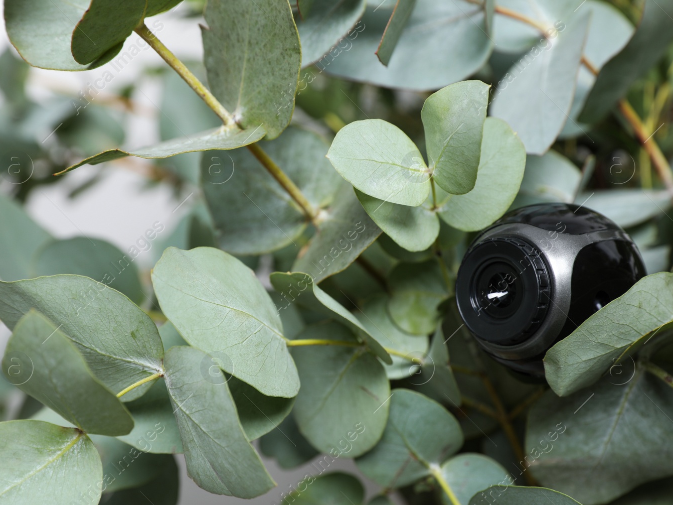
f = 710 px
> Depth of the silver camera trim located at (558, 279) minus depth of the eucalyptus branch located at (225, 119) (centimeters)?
-2.3 cm
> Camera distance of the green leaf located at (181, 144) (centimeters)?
15.4 cm
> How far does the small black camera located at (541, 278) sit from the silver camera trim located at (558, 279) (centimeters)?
0.3 cm
